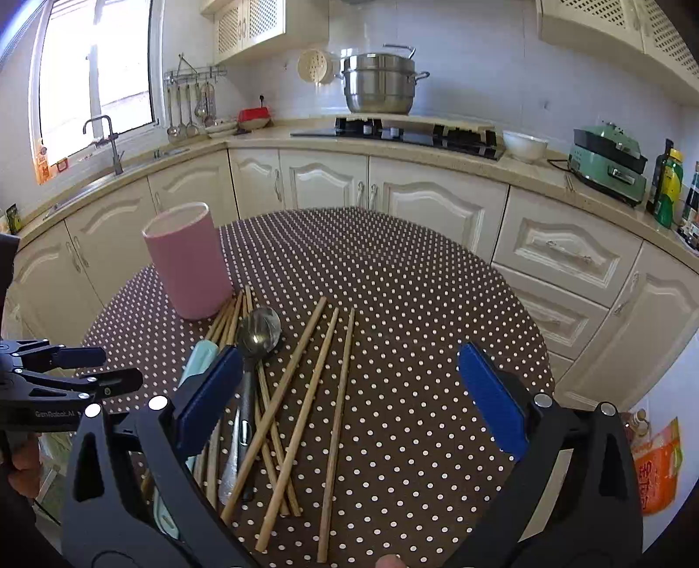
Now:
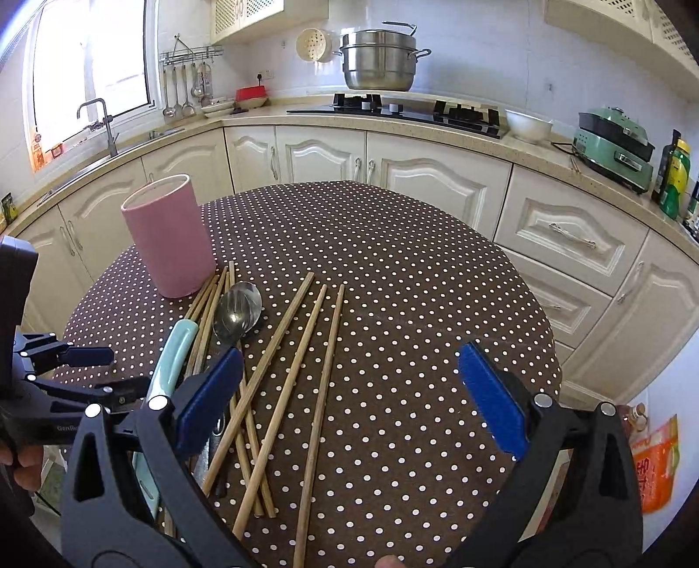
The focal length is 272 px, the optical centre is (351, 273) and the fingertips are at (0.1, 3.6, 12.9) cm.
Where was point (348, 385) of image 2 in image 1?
[361, 398]
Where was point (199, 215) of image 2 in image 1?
[217, 243]
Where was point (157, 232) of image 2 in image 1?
[177, 258]
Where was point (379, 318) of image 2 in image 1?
[387, 338]
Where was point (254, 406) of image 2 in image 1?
[278, 418]
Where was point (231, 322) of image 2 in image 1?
[253, 343]
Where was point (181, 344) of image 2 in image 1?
[203, 364]
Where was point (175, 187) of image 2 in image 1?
[196, 216]
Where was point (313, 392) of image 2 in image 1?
[331, 404]
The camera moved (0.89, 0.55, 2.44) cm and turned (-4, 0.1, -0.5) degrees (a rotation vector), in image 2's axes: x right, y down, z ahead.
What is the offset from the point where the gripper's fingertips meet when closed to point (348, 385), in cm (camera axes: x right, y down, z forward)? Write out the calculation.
Same point in image 1: (361, 398)
Lens distortion: too large to triangulate
Estimated depth ≈ 17.1 cm
Right of the camera ≈ -0.3 cm
Down from the camera ≈ 7.6 cm
Offset = (right, down, depth) − fingertips = (-0.3, 7.6, 17.1) − (0.1, 3.6, 12.9) = (-0.4, 4.0, 4.2) cm
Between the fingers? no
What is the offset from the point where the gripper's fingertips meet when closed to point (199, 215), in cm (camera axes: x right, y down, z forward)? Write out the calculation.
Same point in image 1: (217, 243)
Lens distortion: too large to triangulate
Estimated depth ≈ 22.1 cm
Right of the camera ≈ -14.3 cm
Down from the camera ≈ -5.4 cm
Offset = (right, down, depth) − fingertips = (-14.3, -5.4, 22.1) − (0.1, 3.6, 12.9) = (-14.4, -9.0, 9.2) cm
Between the fingers? no
